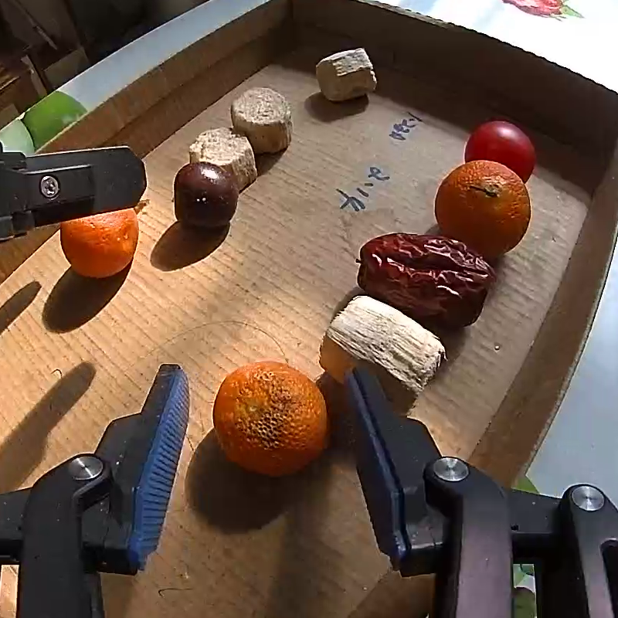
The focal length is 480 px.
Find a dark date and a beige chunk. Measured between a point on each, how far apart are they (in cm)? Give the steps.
Dark date: at (439, 280), depth ≈ 13.6 cm
Beige chunk: at (259, 112), depth ≈ 20.1 cm
Offset in the image plane ≈ 8.8 cm
Depth offset = 20.1 − 13.6 = 6.5 cm
Total distance = √(offset in the image plane² + depth offset²) = √(8.8² + 6.5²) = 10.9 cm
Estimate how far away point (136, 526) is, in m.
0.067
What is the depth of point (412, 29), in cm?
21.7
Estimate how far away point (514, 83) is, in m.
0.195
